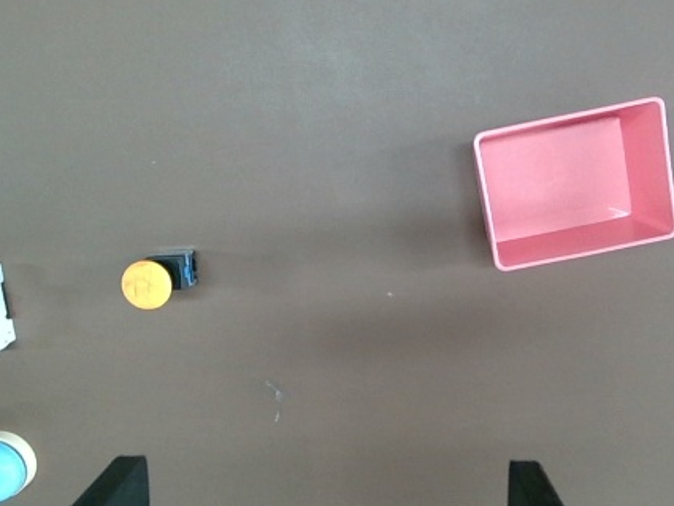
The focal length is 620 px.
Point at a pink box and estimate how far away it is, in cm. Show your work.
Position in the image: (578, 186)
Edges: (565, 116), (593, 253)
Span in pixels = sqrt((593 - 565)**2 + (253 - 116)**2) = 140 px
Actual span ~ 11.9 cm
Distance = focal length * actual span / span in pixels = 620 * 11.9 / 140 = 52.7 cm
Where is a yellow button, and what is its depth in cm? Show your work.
Position in the image: (146, 286)
Edges: (122, 284), (172, 284)
Span in pixels = 172 - 122 = 50 px
Actual span ~ 3.8 cm
Distance = focal length * actual span / span in pixels = 620 * 3.8 / 50 = 47.1 cm
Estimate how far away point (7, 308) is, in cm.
55.9
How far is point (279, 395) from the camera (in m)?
0.57
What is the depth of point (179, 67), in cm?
52.0
